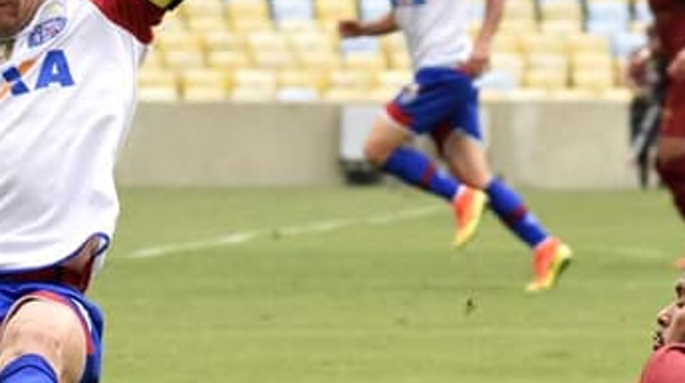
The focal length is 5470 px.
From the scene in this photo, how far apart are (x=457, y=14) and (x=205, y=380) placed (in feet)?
37.5

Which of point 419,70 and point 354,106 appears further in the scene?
point 354,106

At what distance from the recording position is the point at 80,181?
12244 millimetres

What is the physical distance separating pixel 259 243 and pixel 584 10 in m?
22.3

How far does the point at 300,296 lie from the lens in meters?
28.8

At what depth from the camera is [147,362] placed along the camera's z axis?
2266cm

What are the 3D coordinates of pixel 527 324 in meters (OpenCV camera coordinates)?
(0.88, 0.63, 25.93)

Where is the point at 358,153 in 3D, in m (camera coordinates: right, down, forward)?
(0.16, -0.37, 53.45)

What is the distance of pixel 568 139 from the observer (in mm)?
54099

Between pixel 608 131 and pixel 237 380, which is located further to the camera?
pixel 608 131

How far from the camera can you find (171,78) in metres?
56.2

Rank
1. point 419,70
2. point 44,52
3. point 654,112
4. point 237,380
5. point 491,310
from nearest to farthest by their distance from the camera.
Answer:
1. point 44,52
2. point 237,380
3. point 491,310
4. point 419,70
5. point 654,112

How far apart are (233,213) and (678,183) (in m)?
10.6

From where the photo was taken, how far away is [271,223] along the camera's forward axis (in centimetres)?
4156

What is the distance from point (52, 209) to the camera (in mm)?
12188

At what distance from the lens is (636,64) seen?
41.2 meters

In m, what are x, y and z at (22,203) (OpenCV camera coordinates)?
(-0.71, 0.03, 12.20)

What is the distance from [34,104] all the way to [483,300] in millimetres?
16204

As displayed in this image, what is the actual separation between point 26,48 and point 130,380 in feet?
29.3

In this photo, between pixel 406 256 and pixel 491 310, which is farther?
pixel 406 256

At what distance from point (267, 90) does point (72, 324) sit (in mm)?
44572

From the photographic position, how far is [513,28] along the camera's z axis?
2305 inches

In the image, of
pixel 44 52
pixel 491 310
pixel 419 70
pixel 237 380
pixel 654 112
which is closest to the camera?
pixel 44 52
